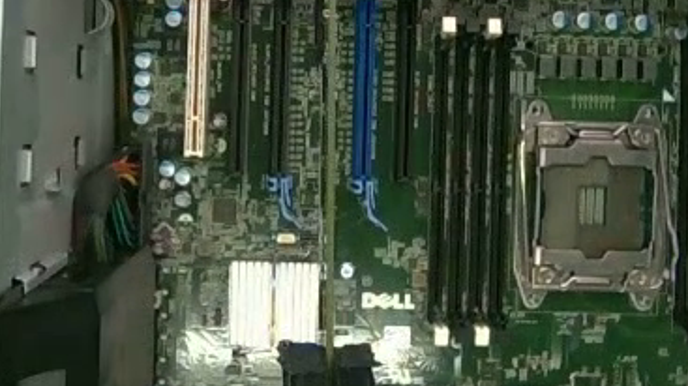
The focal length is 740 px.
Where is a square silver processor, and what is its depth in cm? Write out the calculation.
Location: (595, 229)
Edge pixels: (593, 291), (598, 123)
Apparent size = sqrt((598 - 593)**2 + (291 - 123)**2) = 168 px
Physical size ~ 8.3 cm
Depth = focal length * physical size / apparent size = 740 * 8.3 / 168 = 36.6 cm
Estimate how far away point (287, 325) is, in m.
0.36
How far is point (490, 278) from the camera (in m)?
0.36
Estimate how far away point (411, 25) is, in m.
0.36
